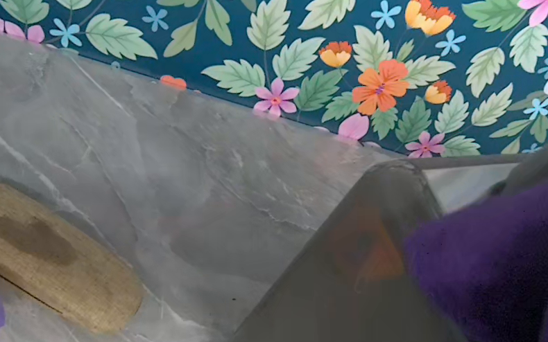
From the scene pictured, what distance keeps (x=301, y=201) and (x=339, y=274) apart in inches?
12.83

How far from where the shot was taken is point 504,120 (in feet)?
2.190

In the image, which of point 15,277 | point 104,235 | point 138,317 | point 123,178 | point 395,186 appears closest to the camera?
point 395,186

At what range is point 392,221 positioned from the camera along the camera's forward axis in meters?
0.193

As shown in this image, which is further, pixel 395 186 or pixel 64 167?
pixel 64 167

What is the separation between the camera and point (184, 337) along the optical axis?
1.308ft

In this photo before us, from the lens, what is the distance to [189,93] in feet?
1.899

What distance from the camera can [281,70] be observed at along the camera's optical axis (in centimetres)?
59.3

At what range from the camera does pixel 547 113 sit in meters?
0.663

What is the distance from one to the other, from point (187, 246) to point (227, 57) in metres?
0.233

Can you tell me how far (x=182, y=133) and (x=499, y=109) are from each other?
435 mm

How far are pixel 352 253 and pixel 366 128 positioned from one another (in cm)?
46.9

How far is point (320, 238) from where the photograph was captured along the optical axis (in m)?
0.239

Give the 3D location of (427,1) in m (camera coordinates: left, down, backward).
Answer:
(-0.174, -0.175, -0.540)

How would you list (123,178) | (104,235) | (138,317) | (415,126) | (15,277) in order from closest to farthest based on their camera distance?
(15,277) < (138,317) < (104,235) < (123,178) < (415,126)

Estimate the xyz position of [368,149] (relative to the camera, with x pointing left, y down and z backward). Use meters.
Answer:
(-0.133, -0.024, -0.654)

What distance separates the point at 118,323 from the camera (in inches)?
14.01

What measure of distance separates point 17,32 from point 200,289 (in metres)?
0.341

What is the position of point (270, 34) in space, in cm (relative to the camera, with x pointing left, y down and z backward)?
(0.4, -14.5, -56.0)

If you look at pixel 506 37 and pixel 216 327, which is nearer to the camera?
pixel 216 327

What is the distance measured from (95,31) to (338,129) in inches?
12.76

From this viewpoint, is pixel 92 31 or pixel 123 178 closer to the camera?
pixel 123 178

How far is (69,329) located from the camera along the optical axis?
368 mm
